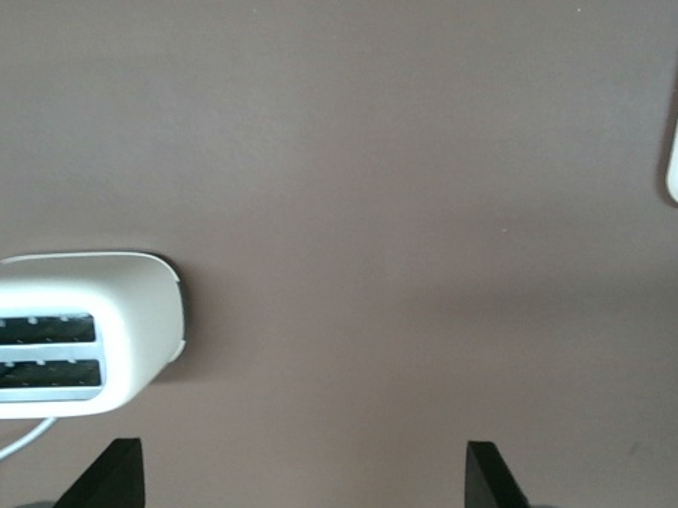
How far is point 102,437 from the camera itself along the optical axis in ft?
2.179

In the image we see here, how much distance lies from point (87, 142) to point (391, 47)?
35.2cm

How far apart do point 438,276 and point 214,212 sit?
26.5cm

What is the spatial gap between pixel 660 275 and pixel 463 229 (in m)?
0.235

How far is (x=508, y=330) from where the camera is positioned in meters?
0.638

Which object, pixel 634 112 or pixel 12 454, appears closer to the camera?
pixel 634 112

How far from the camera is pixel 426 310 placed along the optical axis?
63.6 centimetres

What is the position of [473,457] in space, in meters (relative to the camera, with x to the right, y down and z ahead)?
(0.034, 0.052, 0.139)

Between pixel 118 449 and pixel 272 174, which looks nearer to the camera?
pixel 118 449

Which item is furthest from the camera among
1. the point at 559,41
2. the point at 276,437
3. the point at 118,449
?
the point at 276,437

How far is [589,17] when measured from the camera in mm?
588

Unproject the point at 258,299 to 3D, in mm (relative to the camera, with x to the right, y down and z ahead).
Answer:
(-93, 53, 636)

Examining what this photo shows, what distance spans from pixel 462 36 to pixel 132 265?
42.8cm

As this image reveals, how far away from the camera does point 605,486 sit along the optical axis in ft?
2.182

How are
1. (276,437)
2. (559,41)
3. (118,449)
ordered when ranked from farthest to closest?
(276,437), (559,41), (118,449)

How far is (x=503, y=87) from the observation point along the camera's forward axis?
59.9 cm

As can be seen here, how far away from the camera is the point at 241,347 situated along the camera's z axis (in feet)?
2.116

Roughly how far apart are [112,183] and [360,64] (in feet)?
1.004

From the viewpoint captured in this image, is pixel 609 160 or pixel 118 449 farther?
pixel 609 160

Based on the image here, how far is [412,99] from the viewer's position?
0.602 meters

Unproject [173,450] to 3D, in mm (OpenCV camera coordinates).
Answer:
(-203, 242, 665)

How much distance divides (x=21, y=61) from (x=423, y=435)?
2.051 feet

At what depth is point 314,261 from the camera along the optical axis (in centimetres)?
62.9
